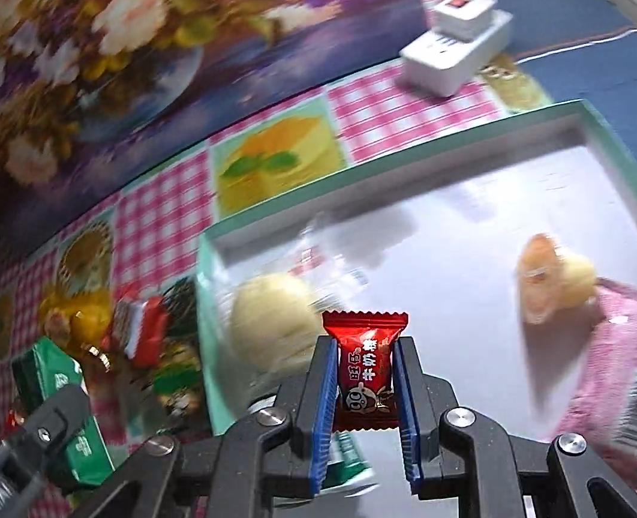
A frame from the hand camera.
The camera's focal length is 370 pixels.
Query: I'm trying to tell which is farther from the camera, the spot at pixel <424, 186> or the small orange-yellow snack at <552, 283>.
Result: The spot at pixel <424, 186>
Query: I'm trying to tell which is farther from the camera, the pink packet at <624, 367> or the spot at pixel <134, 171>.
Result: The spot at pixel <134, 171>
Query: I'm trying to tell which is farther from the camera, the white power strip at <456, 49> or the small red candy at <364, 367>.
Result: The white power strip
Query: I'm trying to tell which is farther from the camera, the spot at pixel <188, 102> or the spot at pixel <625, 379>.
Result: The spot at pixel <188, 102>
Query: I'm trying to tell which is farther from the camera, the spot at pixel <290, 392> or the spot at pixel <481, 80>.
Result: The spot at pixel <481, 80>
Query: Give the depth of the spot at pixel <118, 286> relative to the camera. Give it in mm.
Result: 307 millimetres
